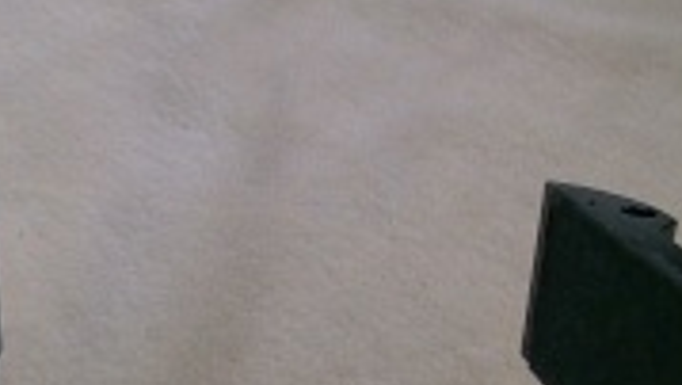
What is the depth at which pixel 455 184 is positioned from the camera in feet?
0.76

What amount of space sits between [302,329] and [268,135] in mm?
60

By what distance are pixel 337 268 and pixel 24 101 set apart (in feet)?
0.33

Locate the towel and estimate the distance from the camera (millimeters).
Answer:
[367,24], 264 millimeters

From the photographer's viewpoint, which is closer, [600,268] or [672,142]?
[600,268]

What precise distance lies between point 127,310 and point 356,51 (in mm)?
110

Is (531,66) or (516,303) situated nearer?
(516,303)

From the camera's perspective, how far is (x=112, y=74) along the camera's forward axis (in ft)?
0.77

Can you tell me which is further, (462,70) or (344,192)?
(462,70)

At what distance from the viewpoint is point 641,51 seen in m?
0.28

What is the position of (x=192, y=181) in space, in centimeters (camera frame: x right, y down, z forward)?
(-4.0, -0.3, 21.7)

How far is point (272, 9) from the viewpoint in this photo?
0.859 ft

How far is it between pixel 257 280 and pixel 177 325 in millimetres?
23

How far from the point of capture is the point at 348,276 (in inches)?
8.21

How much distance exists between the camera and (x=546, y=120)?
0.25 meters

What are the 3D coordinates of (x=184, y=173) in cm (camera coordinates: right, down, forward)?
(-4.2, -0.5, 21.8)

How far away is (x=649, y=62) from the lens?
0.902 feet

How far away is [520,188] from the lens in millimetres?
236
